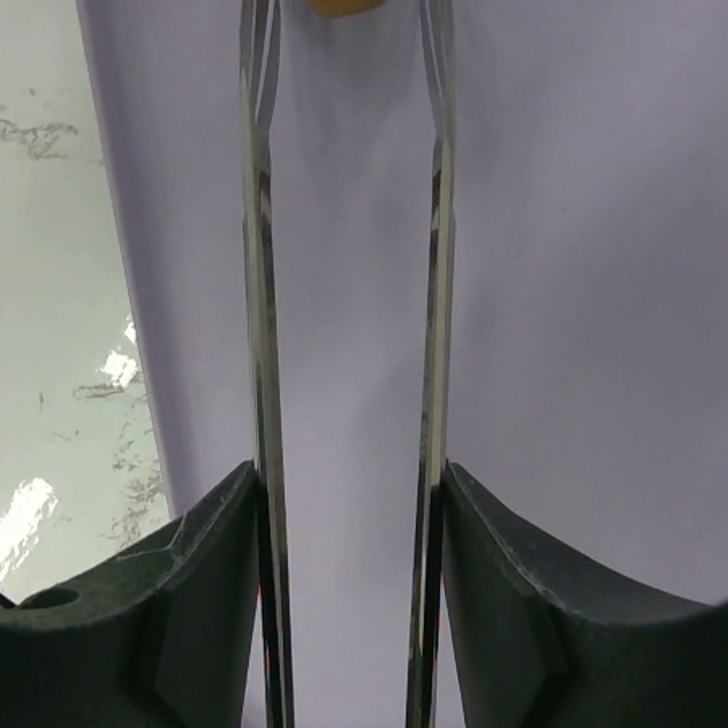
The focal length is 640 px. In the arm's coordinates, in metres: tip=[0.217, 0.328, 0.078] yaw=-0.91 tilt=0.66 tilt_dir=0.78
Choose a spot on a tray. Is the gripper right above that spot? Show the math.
Tray: pixel (664, 359)
Going straight down, the gripper lands at: (368, 411)
Error right in the image: about 0.094 m
Error up in the image: about 0.020 m
Image right, in the arm's axes = (cos(yaw), sin(yaw)) = (cos(-0.91), sin(-0.91)) = (0.614, -0.790)
Image up, in the arm's axes = (-sin(yaw), cos(yaw)) = (0.790, 0.614)
Move = error right * image right + error up * image up = 0.094 * (0.614, -0.790) + 0.020 * (0.790, 0.614) = (0.074, -0.062) m
Goal = tip + move = (0.217, 0.328) + (0.074, -0.062) = (0.291, 0.266) m
Distance to move = sqrt(0.074^2 + (-0.062)^2) = 0.097 m
Lined up (within 0.02 m)? 0.097 >= 0.02, so no
